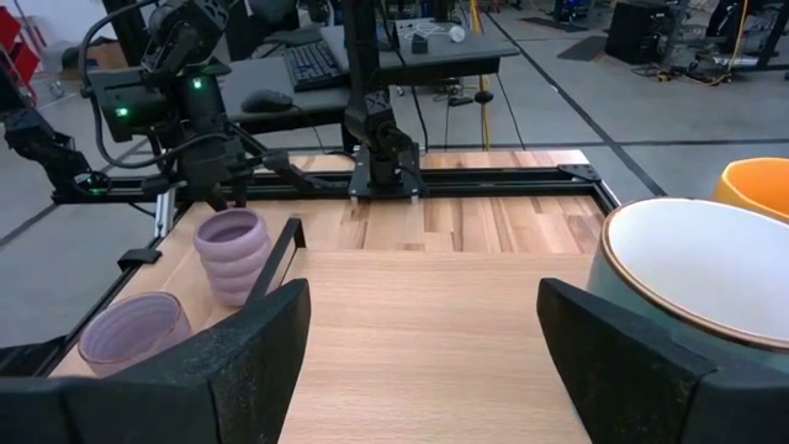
Suppose a cable pulls the ribbed purple mug @ (141, 326) and the teal-and-white mug @ (692, 263) toward the lens at the same speed. Does the teal-and-white mug @ (692, 263) arrive first? Answer: yes
Is the right half of the image free of the ribbed purple mug @ (141, 326)? Answer: yes
As a shutter curtain closes across the frame starting from the right, which is hidden last, the ribbed purple mug @ (141, 326) or the teal-and-white mug @ (692, 263)? Answer: the ribbed purple mug
Suppose a sheet of paper hides the photo's right half. Would most of the teal-and-white mug @ (692, 263) be hidden? Answer: yes
